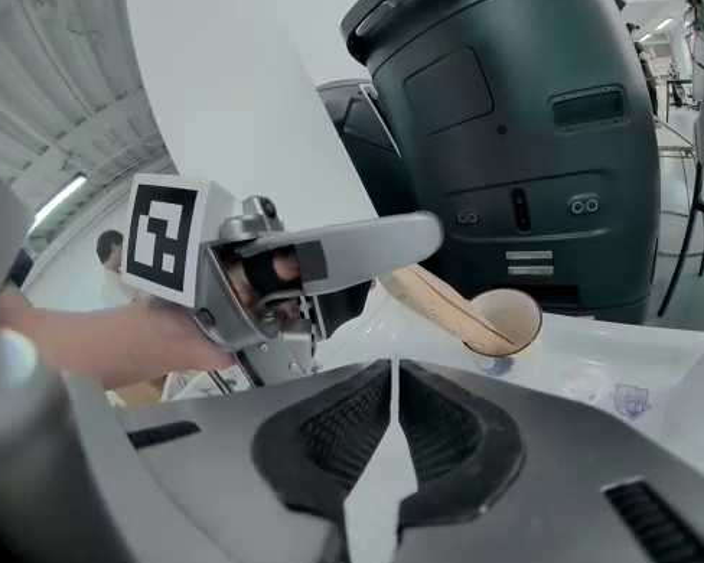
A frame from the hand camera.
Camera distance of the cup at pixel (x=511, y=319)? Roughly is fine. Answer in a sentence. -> The cup at pixel (x=511, y=319) sits about 172 millimeters away.
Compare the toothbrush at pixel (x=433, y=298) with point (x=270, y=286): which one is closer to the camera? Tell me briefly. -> Point (x=270, y=286).
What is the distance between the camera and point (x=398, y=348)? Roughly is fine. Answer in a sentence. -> It's roughly 321 millimeters from the lens.
